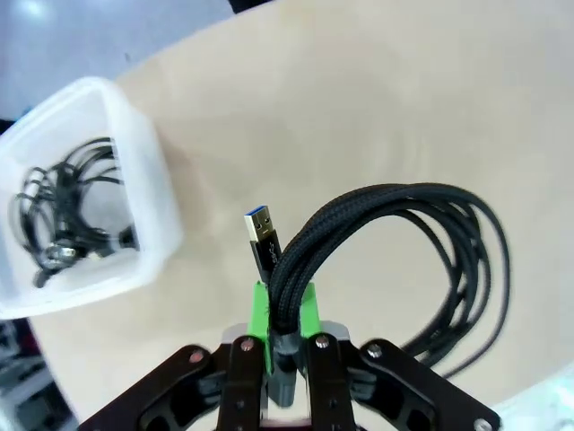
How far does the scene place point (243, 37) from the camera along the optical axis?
13.49 inches

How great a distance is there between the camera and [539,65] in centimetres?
29.6

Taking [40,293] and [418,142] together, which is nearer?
[418,142]

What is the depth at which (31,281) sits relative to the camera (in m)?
0.402

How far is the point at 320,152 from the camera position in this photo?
345 millimetres

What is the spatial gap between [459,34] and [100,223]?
1.687 ft

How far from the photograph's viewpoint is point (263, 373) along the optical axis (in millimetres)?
93

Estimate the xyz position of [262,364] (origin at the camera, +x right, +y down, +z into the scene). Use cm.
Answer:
(-0.7, 4.5, 9.6)

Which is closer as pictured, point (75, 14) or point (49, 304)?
point (49, 304)

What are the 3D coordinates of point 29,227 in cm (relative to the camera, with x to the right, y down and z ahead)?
(-37.8, 0.9, 37.3)

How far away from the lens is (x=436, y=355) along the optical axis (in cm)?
15.6

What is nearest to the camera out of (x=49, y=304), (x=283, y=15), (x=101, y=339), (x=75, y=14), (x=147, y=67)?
(x=49, y=304)

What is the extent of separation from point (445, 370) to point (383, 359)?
33.6 cm

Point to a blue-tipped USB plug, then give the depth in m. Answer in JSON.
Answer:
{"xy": [262, 234], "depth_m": 0.142}

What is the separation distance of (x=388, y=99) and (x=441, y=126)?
0.220 ft

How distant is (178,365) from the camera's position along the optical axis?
0.309ft

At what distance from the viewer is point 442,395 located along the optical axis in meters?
0.078

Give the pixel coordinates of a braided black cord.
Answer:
[380, 202]

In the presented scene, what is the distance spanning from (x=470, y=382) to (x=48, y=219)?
63.1cm
